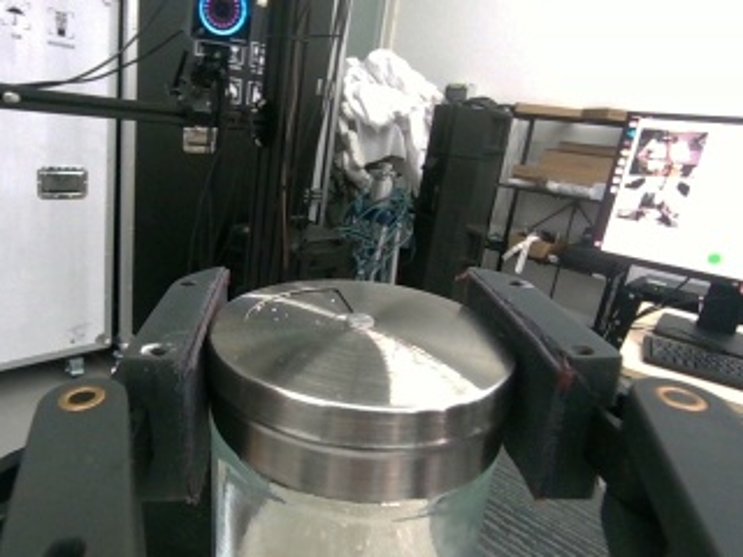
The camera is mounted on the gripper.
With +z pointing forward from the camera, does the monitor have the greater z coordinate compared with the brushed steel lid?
yes
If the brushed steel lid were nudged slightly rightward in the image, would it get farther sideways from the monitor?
no
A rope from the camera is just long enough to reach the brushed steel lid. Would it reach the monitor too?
no
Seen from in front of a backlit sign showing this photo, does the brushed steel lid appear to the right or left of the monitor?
left
